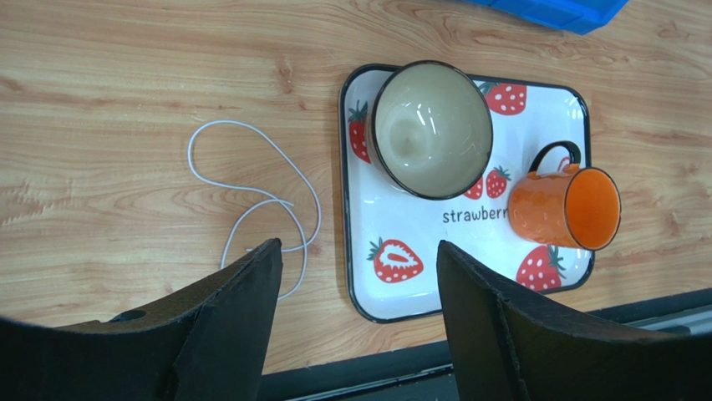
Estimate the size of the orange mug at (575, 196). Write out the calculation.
True span ≈ 9.8 cm
Edge pixels: (542, 243), (595, 168)
Span in the image = √((595 − 542)² + (243 − 168)²) = 92 px
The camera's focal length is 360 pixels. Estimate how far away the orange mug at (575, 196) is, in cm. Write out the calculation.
Distance = focal length × true span ÷ span in the image = 360 × 9.8 ÷ 92 = 38.3 cm
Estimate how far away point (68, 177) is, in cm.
28.6
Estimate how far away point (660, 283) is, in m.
0.561
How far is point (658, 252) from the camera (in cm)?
56.0
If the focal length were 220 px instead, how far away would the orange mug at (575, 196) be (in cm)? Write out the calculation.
Distance = focal length × true span ÷ span in the image = 220 × 9.8 ÷ 92 = 23.4 cm
